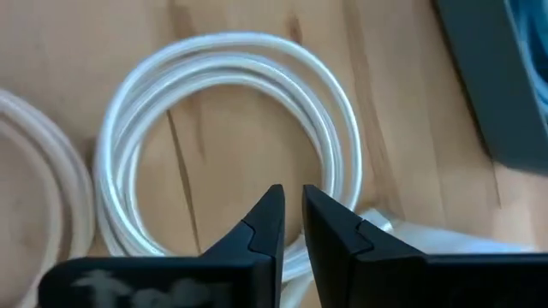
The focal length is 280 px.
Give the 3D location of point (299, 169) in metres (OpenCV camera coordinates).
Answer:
(0.016, 0.011, 0.177)

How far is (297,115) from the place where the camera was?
17.2 cm

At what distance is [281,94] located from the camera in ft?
0.550

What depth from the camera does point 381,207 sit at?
0.193 metres

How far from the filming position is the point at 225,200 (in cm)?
16.5

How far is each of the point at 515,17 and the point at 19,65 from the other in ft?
0.903

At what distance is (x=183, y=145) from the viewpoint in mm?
159

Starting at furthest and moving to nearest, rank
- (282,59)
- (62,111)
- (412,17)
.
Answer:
1. (412,17)
2. (282,59)
3. (62,111)

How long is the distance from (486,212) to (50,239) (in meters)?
0.294

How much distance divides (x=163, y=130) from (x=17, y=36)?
8.2 centimetres

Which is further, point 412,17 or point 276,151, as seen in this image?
point 412,17

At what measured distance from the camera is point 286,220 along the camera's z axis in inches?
6.89

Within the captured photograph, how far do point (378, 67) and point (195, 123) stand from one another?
128mm

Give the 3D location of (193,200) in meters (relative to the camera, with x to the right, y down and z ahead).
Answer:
(-0.046, 0.028, 0.161)

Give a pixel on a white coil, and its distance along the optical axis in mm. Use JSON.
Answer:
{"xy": [231, 146], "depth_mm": 166}

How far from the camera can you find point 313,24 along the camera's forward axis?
17.7cm

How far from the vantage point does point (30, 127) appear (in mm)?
139
